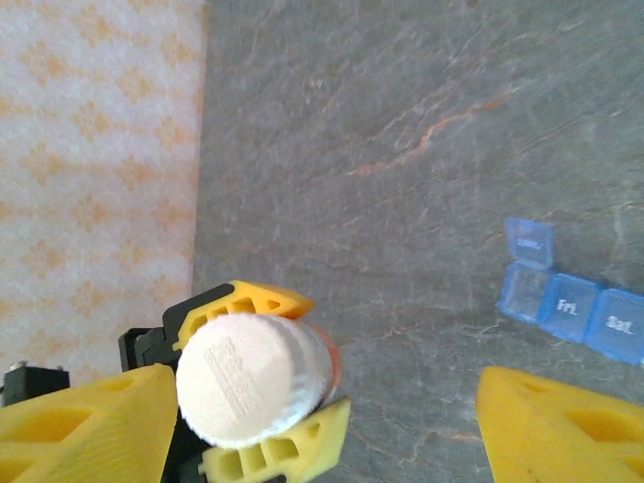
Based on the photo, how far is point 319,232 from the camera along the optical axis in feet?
1.49

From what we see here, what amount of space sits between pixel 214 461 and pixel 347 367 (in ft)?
0.90

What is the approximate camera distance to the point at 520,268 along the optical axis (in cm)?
27.1

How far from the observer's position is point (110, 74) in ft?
2.01

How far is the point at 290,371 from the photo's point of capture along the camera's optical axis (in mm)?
123

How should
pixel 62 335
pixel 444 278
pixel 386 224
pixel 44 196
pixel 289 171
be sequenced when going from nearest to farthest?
pixel 444 278 < pixel 386 224 < pixel 289 171 < pixel 44 196 < pixel 62 335

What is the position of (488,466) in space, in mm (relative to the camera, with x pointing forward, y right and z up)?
(312, 130, -183)

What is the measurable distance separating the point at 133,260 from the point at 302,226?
0.37m

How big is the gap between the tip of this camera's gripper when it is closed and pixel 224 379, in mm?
45

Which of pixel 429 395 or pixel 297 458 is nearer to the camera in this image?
pixel 297 458

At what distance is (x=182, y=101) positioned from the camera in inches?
27.40

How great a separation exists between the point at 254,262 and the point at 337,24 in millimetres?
318

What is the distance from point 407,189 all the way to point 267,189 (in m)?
0.23

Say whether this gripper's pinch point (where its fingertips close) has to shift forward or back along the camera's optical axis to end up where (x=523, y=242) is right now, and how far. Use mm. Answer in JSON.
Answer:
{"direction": "forward", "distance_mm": 163}

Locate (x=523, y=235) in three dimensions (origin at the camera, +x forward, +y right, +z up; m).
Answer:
(0.253, 0.128, 0.001)

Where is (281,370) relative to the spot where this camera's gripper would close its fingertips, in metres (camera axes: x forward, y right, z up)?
(0.029, -0.014, -0.006)

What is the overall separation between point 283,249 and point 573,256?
1.076ft

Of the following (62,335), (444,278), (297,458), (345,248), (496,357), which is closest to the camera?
(297,458)

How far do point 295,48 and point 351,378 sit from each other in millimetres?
392

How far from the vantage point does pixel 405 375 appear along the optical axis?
0.37 metres

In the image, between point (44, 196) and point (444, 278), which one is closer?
point (444, 278)

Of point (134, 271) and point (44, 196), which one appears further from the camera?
point (134, 271)

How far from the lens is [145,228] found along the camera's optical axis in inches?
27.07

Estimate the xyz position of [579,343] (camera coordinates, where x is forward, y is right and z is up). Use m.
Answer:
(0.265, 0.172, -0.072)

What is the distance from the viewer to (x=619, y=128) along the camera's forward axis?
0.806ft

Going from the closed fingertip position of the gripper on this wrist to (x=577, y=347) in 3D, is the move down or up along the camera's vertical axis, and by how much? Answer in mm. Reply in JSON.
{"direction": "down", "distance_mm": 39}

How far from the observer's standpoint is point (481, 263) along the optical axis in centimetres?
31.4
